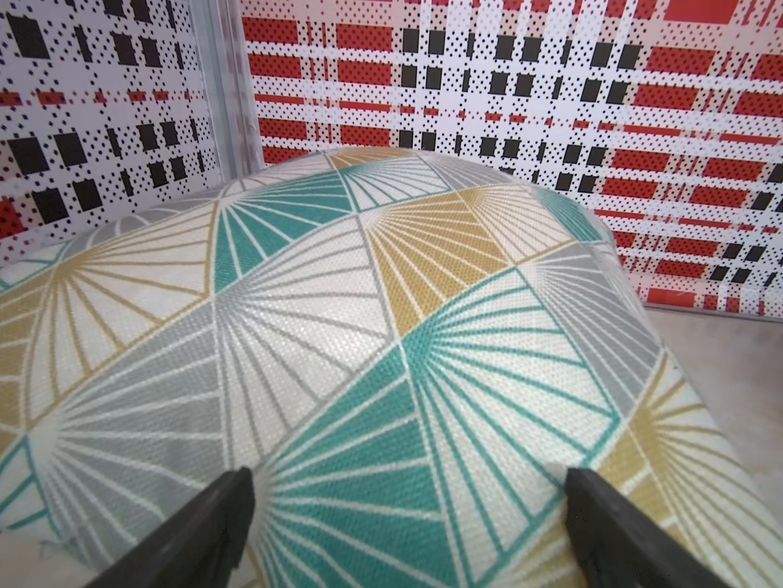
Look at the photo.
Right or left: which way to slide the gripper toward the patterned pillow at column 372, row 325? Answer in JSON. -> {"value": "left"}
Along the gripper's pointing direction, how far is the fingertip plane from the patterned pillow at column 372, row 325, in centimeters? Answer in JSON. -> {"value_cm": 4.7}
